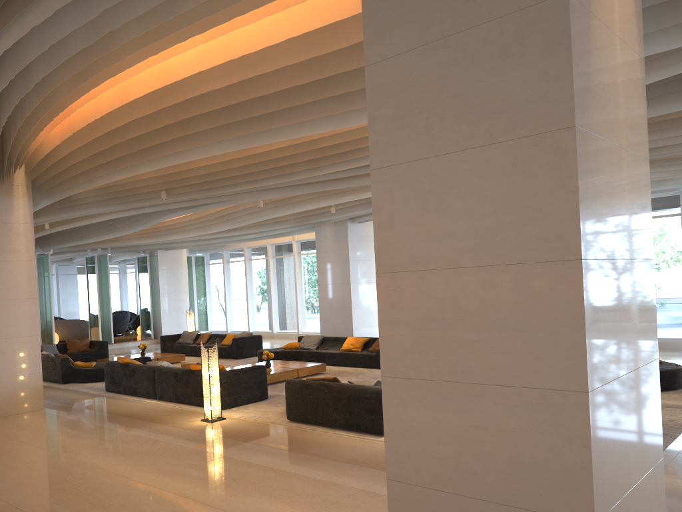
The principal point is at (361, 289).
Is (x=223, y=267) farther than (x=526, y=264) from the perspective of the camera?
Yes

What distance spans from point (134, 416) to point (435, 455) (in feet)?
22.6

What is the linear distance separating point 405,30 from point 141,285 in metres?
21.3

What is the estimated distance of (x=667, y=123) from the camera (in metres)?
7.45

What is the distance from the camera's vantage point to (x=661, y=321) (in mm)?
13482

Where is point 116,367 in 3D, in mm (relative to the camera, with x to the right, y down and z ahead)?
(-4586, 1449, 11045)

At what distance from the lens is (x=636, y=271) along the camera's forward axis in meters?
3.42

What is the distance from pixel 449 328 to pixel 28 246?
9.00 m

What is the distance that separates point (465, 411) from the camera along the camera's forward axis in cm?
321

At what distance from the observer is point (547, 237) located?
9.43 feet

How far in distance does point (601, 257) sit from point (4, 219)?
9.69 m

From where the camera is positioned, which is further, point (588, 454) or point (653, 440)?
point (653, 440)

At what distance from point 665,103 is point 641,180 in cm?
348

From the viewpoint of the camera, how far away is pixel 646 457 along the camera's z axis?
3.45 meters

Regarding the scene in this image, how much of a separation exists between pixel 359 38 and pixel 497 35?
2.19 metres

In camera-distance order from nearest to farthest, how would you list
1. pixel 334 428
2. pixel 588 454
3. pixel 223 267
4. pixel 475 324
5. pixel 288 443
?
1. pixel 588 454
2. pixel 475 324
3. pixel 288 443
4. pixel 334 428
5. pixel 223 267

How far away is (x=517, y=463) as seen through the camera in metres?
3.03

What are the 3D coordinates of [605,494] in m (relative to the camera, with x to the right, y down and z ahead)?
(1.20, 1.00, 2.90)

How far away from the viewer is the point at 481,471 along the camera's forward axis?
316cm

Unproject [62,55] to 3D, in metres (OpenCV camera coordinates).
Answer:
(-2.33, -1.83, 4.60)

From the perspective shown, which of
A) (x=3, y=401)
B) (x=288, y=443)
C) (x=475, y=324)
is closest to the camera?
(x=475, y=324)

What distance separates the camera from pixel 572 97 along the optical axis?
277 cm
